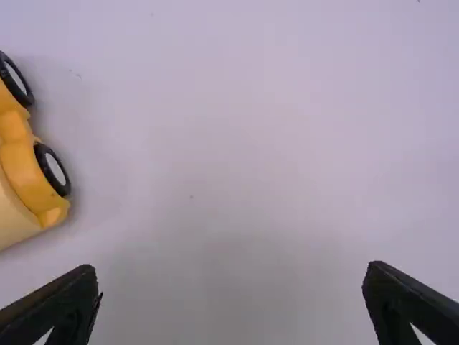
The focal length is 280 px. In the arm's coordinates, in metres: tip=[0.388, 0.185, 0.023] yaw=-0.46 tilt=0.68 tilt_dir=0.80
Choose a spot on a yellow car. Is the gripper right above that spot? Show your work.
Yellow car: pixel (36, 186)
Where the gripper would land: (206, 261)
Gap right in the picture ≈ -0.075 m
Gap up in the picture ≈ 0.035 m
Picture right, in the arm's axes = (cos(yaw), sin(yaw)) = (cos(-0.46), sin(-0.46)) = (0.896, -0.444)
Picture up, in the arm's axes = (-sin(yaw), cos(yaw)) = (0.444, 0.896)
Move = gap right × picture right + gap up × picture up = -0.075 × (0.896, -0.444) + 0.035 × (0.444, 0.896) = (-0.052, 0.065) m
Goal = tip + move = (0.388, 0.185) + (-0.052, 0.065) = (0.336, 0.250) m
Length of the move = √((-0.052)² + 0.065²) = 0.083 m
Lined up (within 0.02 m)? 0.083 ≥ 0.02, so no
